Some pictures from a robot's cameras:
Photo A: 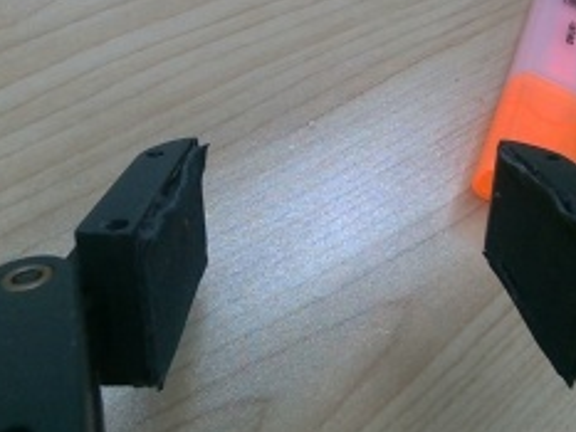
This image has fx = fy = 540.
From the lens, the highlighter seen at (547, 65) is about 15.4cm away.
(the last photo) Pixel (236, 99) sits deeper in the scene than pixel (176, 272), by 6.1cm.
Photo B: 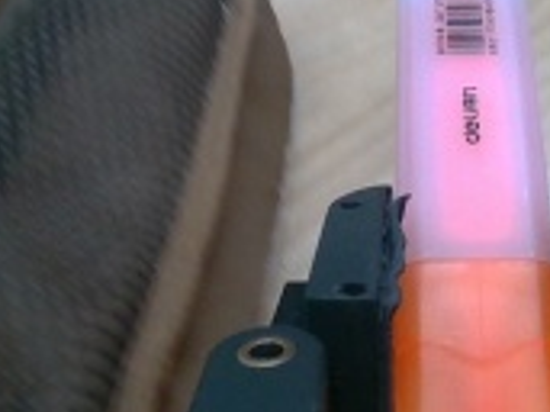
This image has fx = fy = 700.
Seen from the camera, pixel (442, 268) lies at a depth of 9.2cm.
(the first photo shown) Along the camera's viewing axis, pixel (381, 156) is 14.7cm out.
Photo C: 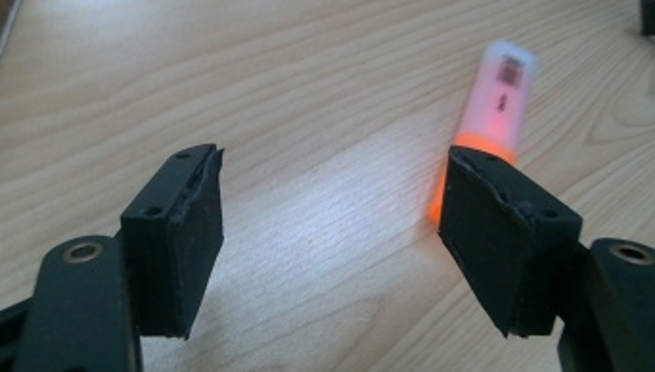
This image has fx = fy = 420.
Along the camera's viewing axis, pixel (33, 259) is 12.3cm out.
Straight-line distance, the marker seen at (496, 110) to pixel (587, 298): 12.6cm.
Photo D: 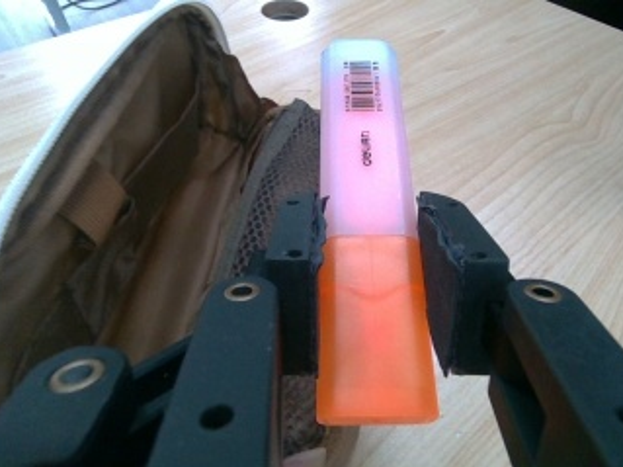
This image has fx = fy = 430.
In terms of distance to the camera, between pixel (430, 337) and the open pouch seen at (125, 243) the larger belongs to the open pouch seen at (125, 243).
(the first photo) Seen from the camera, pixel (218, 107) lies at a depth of 14.7cm.
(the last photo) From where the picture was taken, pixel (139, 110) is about 18.3cm away.
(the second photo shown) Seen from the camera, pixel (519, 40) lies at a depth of 10.8cm.
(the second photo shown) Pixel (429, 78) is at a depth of 10.5cm.
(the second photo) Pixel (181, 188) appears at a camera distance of 16.8cm.
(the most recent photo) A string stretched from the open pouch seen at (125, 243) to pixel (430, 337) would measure 16.1cm.
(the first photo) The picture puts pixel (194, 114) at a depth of 14.5cm.
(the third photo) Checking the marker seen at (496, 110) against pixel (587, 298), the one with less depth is pixel (587, 298).
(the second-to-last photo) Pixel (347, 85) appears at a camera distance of 19.5cm.
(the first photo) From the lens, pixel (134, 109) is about 14.3cm away.
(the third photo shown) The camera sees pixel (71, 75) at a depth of 16.5cm.
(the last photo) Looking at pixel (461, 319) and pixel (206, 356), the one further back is pixel (461, 319).
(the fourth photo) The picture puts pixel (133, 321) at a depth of 21.5cm.
